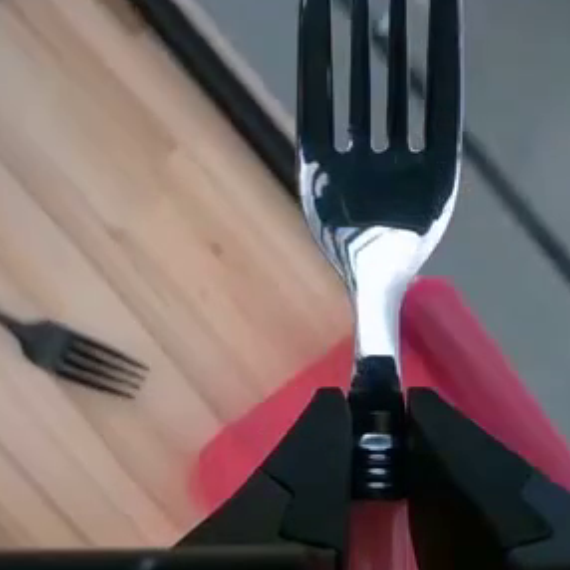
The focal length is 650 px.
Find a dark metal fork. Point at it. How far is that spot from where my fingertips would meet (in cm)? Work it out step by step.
Where the fingertips would meet: at (384, 412), depth ≈ 10.9 cm
Dark metal fork: at (377, 192), depth ≈ 11.0 cm
Forward = object depth − fingertip depth = 11.0 − 10.9 = 0.1 cm
Right of the fingertips ≈ -0.1 cm
Down from the fingertips ≈ -3.7 cm
Straight-line distance = √(forward² + right² + down²) = √(0.1² + (-0.1)² + (-3.7)²) = 3.7 cm
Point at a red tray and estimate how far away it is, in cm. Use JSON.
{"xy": [453, 359], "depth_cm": 40.3}
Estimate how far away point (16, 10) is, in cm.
39.2
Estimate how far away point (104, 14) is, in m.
0.41
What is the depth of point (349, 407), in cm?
9.7
